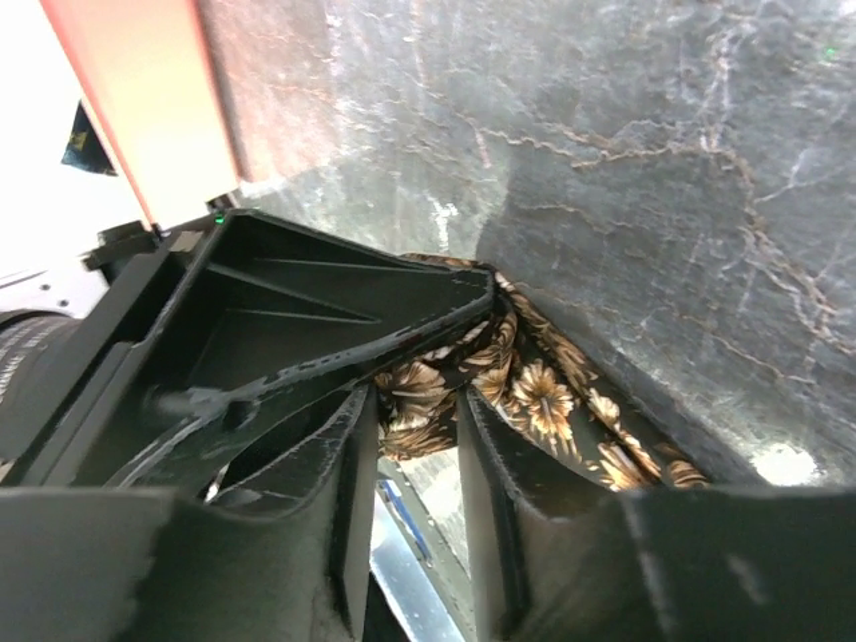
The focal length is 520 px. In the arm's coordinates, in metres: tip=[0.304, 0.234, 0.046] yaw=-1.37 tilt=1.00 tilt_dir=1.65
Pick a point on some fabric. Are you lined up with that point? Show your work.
Fabric: pixel (537, 377)
Where the gripper would land if it went straight down: (506, 349)
Gap right in the image ≈ 0.015 m
Gap up in the image ≈ 0.001 m
Image right, in the arm's axes = (cos(yaw), sin(yaw)) = (cos(-1.37), sin(-1.37)) = (0.199, -0.980)
Image up, in the arm's axes = (-sin(yaw), cos(yaw)) = (0.980, 0.199)
Move = gap right × image right + gap up × image up = 0.015 × (0.199, -0.980) + 0.001 × (0.980, 0.199) = (0.004, -0.015) m
New position = tip + move = (0.304, 0.234) + (0.004, -0.015) = (0.308, 0.219) m
Distance to move = √(0.004² + (-0.015)²) = 0.016 m
Lined up (within 0.02 m)? 0.016 < 0.02, so yes
